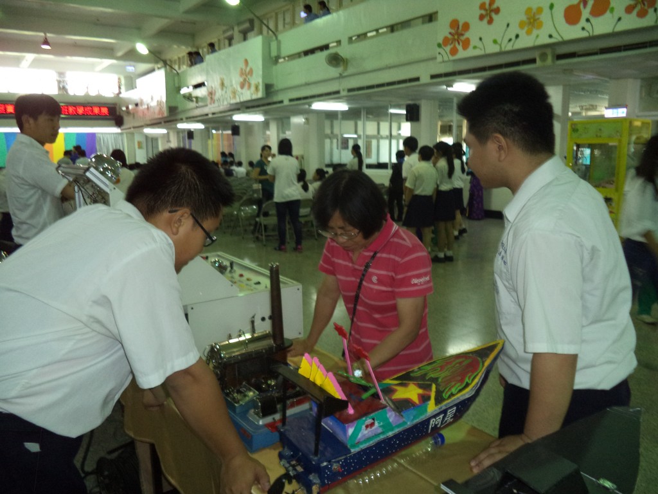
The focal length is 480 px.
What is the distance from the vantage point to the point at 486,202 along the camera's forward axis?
9.91 metres

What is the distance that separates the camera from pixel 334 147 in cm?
1264

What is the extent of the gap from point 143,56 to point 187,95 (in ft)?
18.0

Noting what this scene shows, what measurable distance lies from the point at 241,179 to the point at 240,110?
2388mm

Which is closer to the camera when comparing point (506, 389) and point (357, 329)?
point (506, 389)

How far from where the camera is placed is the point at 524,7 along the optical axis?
17.5 feet

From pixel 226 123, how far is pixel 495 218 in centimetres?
939

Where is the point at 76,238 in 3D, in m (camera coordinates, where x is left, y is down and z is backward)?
(0.49, -0.02, -0.92)

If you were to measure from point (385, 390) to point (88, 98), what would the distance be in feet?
66.9

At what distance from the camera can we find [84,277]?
34.3 inches

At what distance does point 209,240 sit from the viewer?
1.16 m

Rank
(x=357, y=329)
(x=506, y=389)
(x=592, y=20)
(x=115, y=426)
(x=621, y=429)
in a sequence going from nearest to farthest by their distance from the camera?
(x=621, y=429)
(x=506, y=389)
(x=357, y=329)
(x=115, y=426)
(x=592, y=20)

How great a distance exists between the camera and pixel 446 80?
263 inches

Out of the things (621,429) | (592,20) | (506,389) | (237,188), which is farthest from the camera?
(237,188)

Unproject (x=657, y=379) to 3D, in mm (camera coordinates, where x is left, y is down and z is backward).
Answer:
(-2001, 810, -2928)

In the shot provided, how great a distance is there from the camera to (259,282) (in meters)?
2.15

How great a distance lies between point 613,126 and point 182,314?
6228 millimetres

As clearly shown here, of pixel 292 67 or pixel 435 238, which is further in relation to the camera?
pixel 292 67

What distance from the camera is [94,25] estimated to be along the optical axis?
1253cm

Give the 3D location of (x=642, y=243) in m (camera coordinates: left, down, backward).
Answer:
(-2.09, -0.02, -3.20)

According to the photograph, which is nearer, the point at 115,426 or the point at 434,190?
the point at 115,426

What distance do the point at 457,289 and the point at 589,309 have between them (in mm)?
4050

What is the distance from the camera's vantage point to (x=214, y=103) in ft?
37.9
